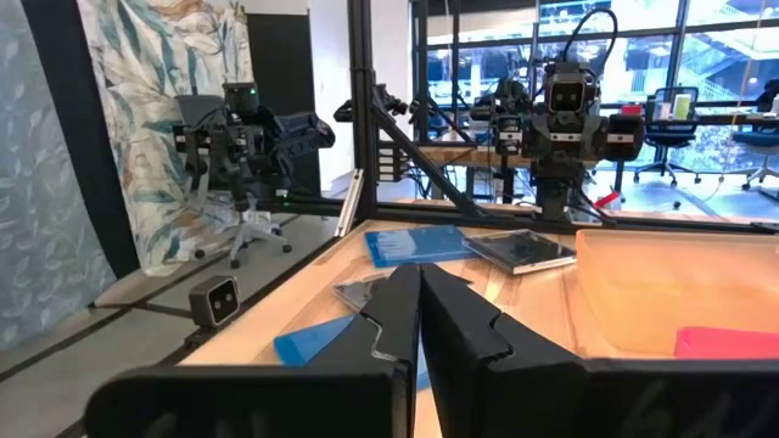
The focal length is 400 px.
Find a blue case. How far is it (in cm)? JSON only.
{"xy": [420, 245], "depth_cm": 66.0}
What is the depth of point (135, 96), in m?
2.405
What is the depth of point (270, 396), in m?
0.033
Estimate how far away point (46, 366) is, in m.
1.793
